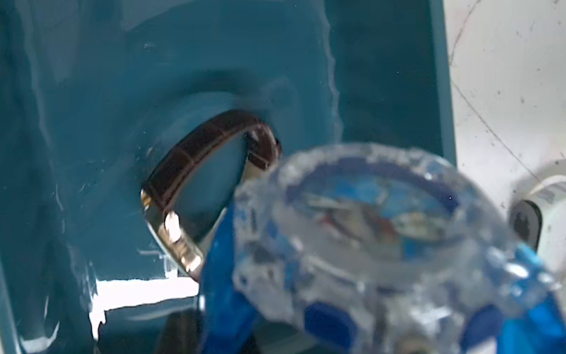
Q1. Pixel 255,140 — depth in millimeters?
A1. 217 millimetres

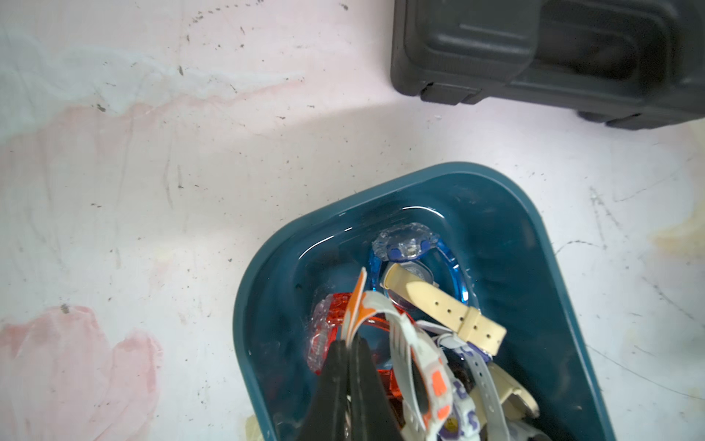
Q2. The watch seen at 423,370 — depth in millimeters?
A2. 98 millimetres

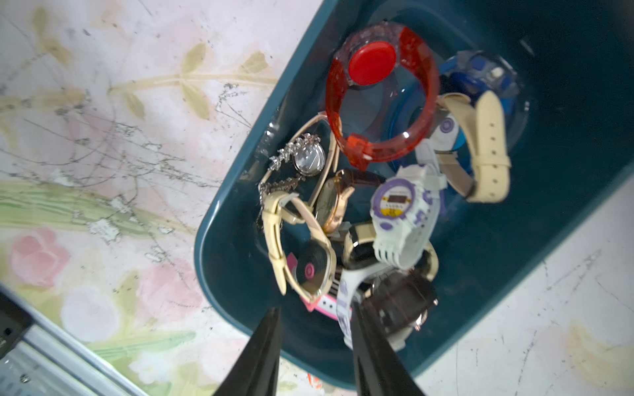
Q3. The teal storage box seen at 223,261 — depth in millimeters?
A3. 151 millimetres

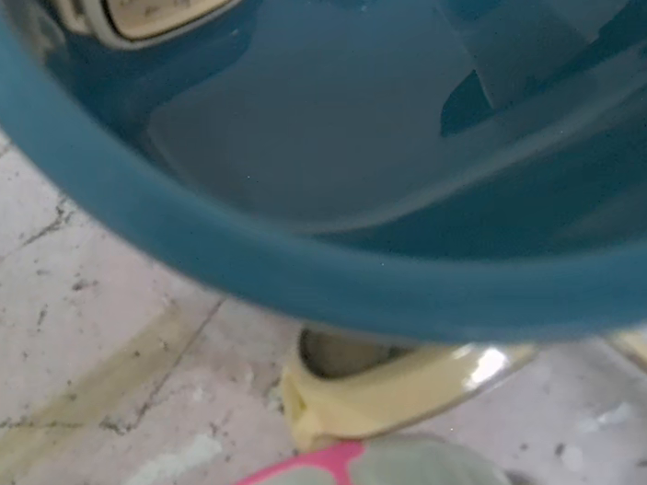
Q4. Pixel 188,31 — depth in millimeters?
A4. 113 millimetres

